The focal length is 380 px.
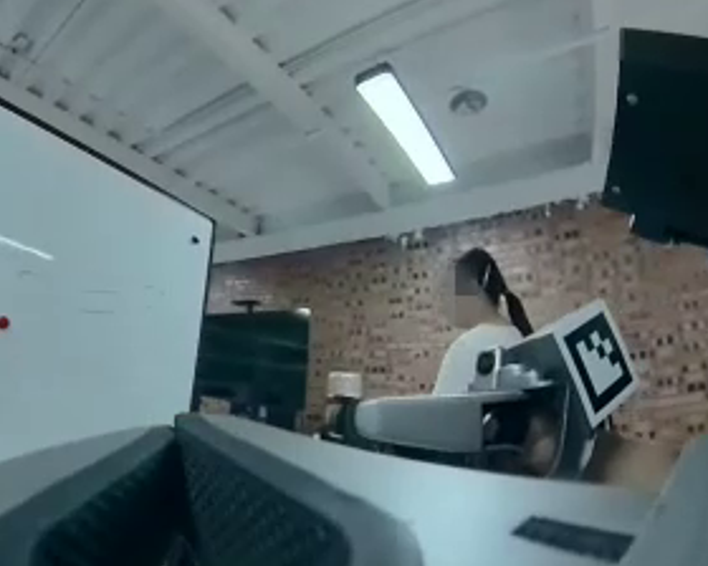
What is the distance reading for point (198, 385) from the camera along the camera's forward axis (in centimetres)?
128.2

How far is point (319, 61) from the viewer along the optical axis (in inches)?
89.72

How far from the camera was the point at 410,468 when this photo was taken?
88 millimetres

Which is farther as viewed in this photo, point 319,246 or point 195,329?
point 319,246

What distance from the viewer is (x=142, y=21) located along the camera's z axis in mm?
1698

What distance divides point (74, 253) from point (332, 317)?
10.173 ft

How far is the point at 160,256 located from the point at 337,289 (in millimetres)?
2812

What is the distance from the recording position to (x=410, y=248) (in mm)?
3755

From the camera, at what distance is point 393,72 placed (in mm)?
1888

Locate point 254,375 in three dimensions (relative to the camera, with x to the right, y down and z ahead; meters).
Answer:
(-0.770, 0.772, 3.085)

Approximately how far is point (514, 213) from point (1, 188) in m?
3.674

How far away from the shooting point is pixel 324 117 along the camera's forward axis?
277.8 centimetres

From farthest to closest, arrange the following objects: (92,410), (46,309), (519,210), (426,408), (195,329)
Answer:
(519,210) → (195,329) → (92,410) → (46,309) → (426,408)

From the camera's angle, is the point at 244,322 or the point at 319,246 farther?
the point at 319,246

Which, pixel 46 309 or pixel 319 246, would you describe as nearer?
pixel 46 309

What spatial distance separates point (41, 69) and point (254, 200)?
2.704m

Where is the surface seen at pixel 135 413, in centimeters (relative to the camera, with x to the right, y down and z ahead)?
(-60.9, 41.6, 99.3)

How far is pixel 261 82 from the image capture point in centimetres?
212.7

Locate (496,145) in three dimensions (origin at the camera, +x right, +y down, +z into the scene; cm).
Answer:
(130.5, -114.2, 344.1)

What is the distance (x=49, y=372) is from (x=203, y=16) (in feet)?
6.242

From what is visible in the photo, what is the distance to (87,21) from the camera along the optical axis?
157.2cm

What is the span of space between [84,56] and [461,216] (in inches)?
132.85

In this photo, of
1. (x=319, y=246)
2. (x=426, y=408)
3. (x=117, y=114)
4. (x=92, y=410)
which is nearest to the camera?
(x=426, y=408)
